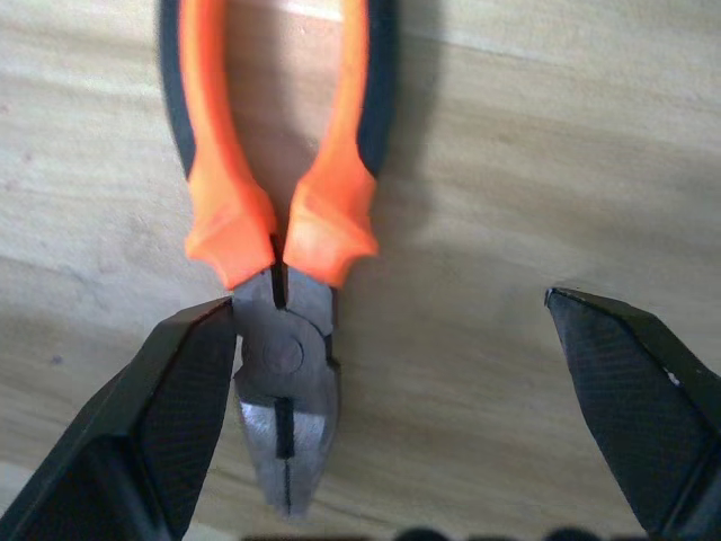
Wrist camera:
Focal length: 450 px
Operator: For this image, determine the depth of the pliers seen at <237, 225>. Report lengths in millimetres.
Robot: 87 millimetres from the camera.
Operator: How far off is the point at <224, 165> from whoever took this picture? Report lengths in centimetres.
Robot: Approximately 8.7 centimetres.
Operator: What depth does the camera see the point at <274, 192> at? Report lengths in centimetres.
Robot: Estimated at 9.7 centimetres.
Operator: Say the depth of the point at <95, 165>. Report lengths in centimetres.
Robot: Roughly 11.1 centimetres from the viewpoint.
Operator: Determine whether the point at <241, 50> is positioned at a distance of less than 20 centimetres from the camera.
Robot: yes
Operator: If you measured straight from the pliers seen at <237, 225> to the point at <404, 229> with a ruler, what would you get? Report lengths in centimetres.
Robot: approx 3.8 centimetres
